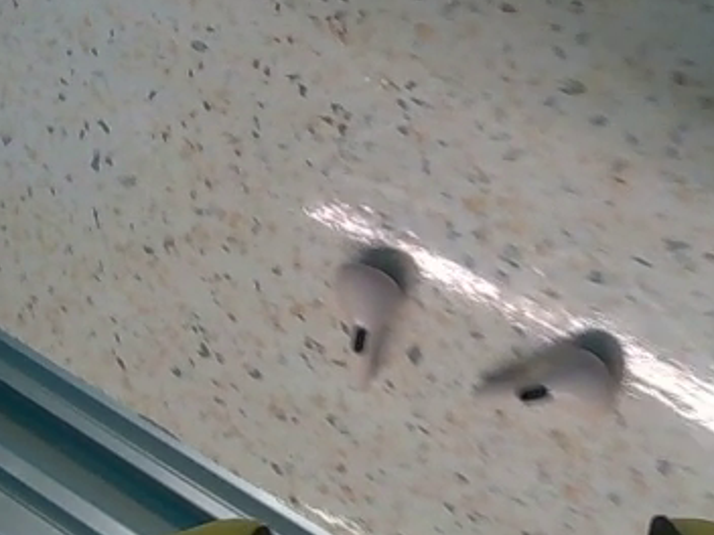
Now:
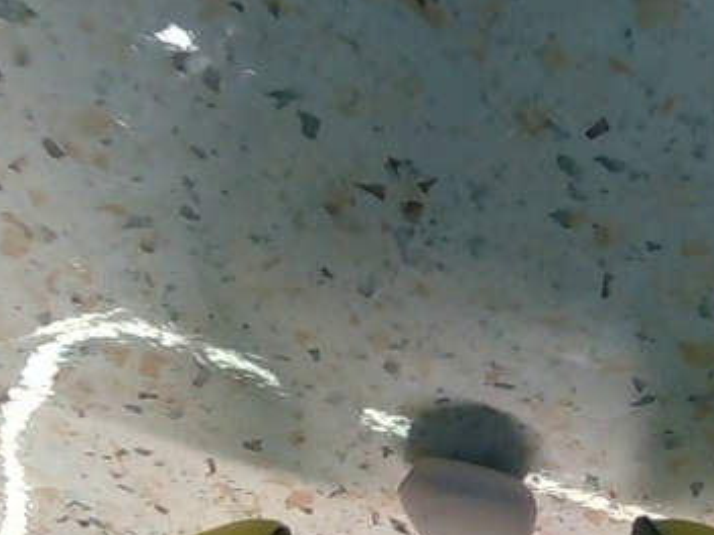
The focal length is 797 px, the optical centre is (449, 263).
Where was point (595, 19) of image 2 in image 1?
[403, 37]
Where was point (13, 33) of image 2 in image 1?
[199, 56]
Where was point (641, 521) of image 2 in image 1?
on the gripper
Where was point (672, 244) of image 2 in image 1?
[449, 141]
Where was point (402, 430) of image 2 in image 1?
[344, 258]
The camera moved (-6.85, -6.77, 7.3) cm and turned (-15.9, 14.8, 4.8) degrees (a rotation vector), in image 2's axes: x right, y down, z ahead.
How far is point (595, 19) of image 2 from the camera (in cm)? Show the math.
Match in image 1: (403, 37)
Lens distortion: small
With the camera's turn undone = (403, 37) rotated by (15.9, -14.8, -4.8) degrees = (132, -238)
Parallax in x = 132 − 595 = -463 px
Pixels from centre = 132 − 449 = -317 px
Depth = (focal length × move right − pixels from centre × move ahead) / parallax = (797 × (-6.85) − (-317) × 7.3) / (-463) = (-5459.45 − (-2314.1)) / (-463) = -3145.35 / (-463) = 6.8 cm
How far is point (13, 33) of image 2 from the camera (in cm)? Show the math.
Match in image 1: (199, 56)
Lens distortion: small
With the camera's turn undone = (199, 56) rotated by (15.9, -14.8, -4.8) degrees = (-141, -219)
Parallax in y = -219 − 33 = -252 px
Pixels from centre = -219 − 263 = -482 px
Depth = (focal length × move down − pixels from centre × move ahead) / parallax = (797 × (-6.77) − (-482) × 7.3) / (-252) = (-5395.69 − (-3518.6)) / (-252) = -1877.09 / (-252) = 7.4 cm
